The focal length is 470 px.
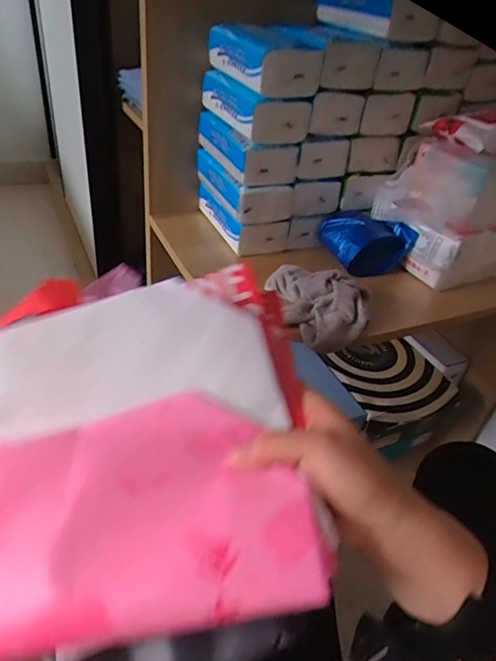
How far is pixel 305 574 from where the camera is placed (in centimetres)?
25.5

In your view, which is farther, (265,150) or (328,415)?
(265,150)

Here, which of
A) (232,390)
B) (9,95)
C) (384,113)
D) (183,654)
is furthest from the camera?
(9,95)

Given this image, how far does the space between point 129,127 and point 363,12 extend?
54.0cm

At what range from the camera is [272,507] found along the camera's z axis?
0.276 m

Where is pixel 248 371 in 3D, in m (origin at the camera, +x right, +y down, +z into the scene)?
(0.001, 0.028, 0.325)

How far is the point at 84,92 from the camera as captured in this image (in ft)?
3.039

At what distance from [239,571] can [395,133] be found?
65.8 centimetres

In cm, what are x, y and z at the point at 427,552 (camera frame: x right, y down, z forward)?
(10.7, 13.2, 28.0)

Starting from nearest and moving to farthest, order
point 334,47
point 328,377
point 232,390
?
point 232,390 → point 334,47 → point 328,377

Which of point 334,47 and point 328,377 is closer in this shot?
point 334,47

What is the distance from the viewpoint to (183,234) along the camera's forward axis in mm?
751

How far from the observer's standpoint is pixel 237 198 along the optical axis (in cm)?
66.7

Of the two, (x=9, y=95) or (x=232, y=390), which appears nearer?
(x=232, y=390)

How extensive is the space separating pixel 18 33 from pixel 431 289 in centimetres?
187.6

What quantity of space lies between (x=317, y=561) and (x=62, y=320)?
0.233m

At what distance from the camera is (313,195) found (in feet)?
2.320

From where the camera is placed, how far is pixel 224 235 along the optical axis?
738 millimetres

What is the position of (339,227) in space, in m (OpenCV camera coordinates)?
(0.140, -0.157, 0.718)

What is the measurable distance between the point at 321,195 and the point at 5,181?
5.266 feet

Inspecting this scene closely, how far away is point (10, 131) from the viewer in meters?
1.949

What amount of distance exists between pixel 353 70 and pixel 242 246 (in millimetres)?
276

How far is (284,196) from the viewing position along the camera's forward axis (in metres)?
0.682
